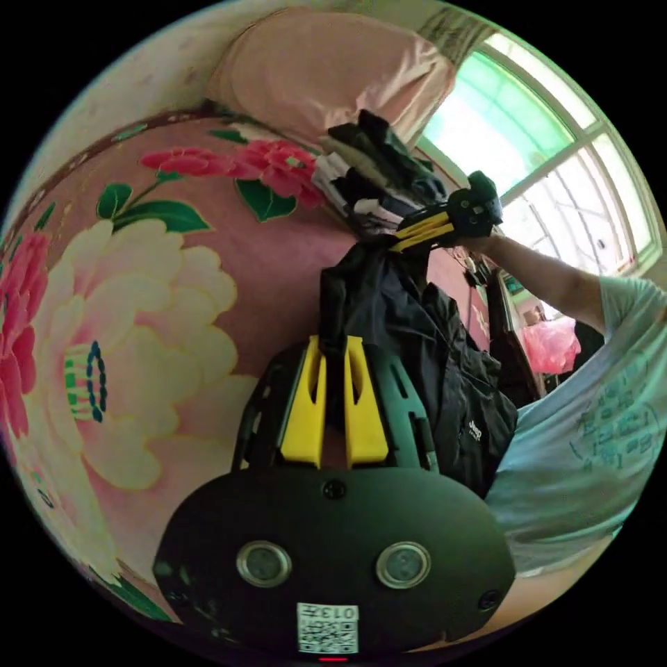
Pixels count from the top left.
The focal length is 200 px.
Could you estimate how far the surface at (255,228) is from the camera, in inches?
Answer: About 13.3 inches
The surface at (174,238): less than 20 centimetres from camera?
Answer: No
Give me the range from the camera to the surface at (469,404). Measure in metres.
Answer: About 0.356 metres
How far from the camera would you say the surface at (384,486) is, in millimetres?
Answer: About 46 millimetres
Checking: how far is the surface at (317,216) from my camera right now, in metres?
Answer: About 0.443 metres
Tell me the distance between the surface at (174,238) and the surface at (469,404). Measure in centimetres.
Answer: About 66.7 centimetres
